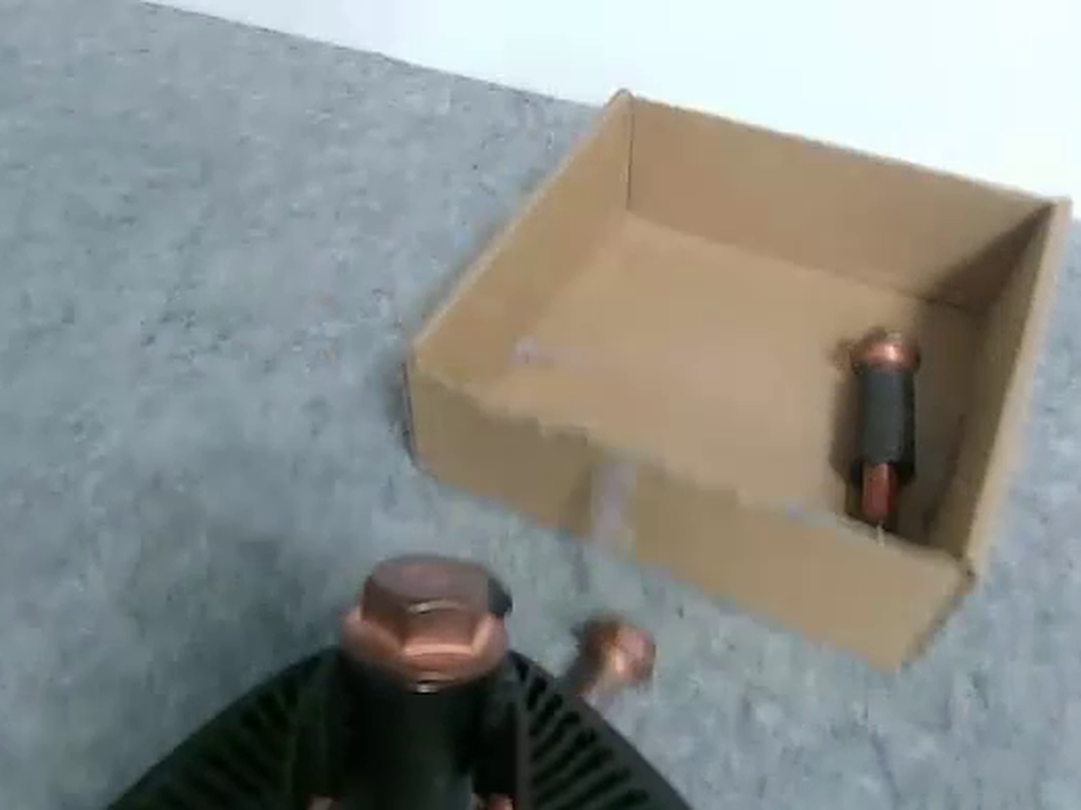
<question>width of the cardboard box at (687, 519)? In cm, please.</question>
<answer>15.0</answer>
<question>Say which is more distant from the camera: the grey counter at (89, 310) or the cardboard box at (687, 519).</question>
<answer>grey counter</answer>
